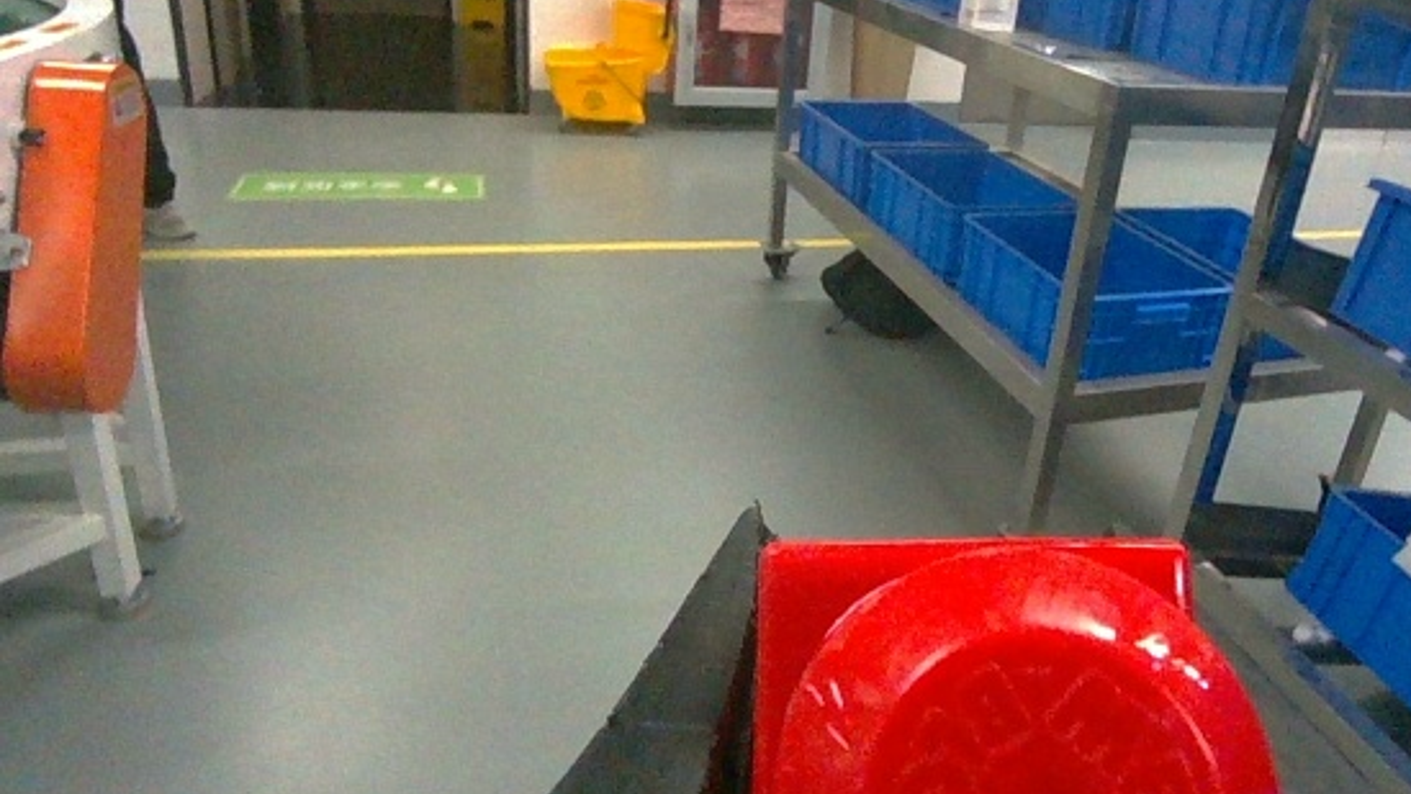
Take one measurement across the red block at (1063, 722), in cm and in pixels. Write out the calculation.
True span ≈ 3.3 cm
Endpoints: (777, 722), (1260, 722)
Apparent span = 1260 - 777 = 483 px
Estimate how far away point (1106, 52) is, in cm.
187.1
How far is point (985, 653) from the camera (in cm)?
6.4
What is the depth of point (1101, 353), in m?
1.709
